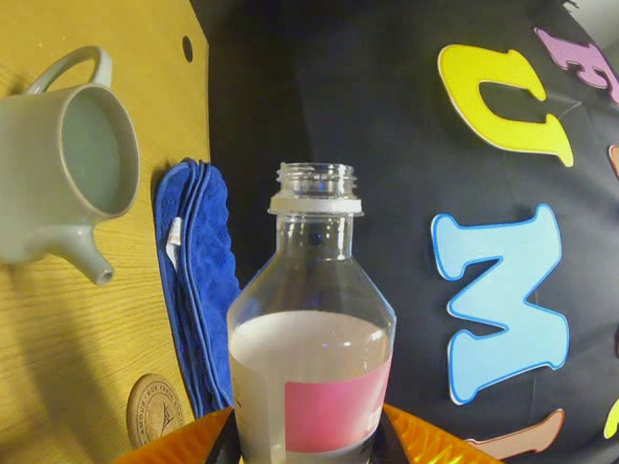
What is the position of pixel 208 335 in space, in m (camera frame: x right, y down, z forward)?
(-0.100, 0.115, 0.305)

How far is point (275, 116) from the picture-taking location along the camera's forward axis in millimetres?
543

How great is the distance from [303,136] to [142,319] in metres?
0.41

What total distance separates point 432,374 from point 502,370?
0.496ft

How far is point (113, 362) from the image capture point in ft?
0.63

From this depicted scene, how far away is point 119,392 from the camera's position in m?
0.18

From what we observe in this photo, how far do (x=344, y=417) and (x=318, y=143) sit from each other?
501mm

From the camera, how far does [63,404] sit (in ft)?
0.41

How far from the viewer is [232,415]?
117 mm

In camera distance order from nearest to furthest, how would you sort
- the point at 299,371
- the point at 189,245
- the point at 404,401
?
the point at 299,371 < the point at 189,245 < the point at 404,401

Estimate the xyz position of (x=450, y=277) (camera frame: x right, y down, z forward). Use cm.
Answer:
(22.7, 7.9, 50.3)

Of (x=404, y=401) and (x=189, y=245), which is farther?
(x=404, y=401)

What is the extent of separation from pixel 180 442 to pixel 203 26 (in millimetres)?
678

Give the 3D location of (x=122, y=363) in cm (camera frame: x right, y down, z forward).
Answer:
(-14.0, 10.7, 20.4)

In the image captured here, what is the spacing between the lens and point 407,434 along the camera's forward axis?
9.6 centimetres

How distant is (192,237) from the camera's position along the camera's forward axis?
1.151ft

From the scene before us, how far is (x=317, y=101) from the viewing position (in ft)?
1.79

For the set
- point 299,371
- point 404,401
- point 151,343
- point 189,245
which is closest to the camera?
point 299,371

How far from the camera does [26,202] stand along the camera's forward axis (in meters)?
0.09

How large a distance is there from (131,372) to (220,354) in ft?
0.39

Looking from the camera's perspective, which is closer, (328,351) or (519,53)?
(328,351)

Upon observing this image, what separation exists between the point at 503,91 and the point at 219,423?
74.4cm
